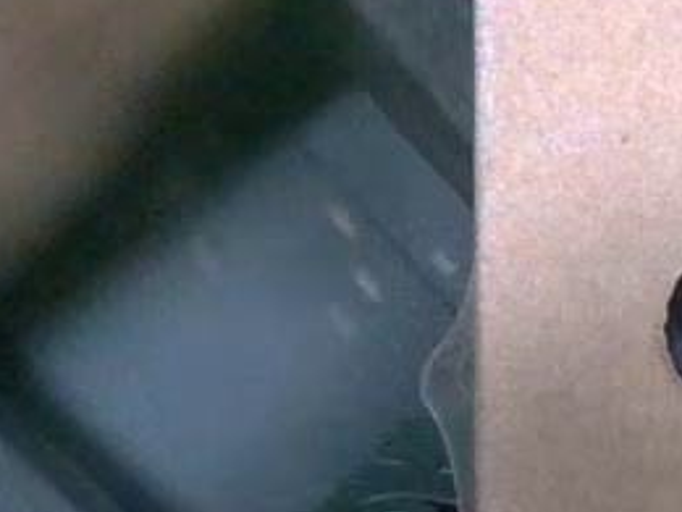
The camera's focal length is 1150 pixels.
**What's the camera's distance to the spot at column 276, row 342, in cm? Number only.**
58.0

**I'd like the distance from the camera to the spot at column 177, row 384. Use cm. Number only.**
57.9

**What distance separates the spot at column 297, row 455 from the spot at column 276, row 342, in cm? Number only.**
5.6

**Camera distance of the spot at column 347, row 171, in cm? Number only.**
58.6

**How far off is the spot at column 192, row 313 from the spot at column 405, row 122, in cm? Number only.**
13.8

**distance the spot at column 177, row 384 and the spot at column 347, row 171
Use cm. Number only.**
13.1

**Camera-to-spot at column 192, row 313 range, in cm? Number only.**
58.3

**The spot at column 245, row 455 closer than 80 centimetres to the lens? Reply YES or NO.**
YES

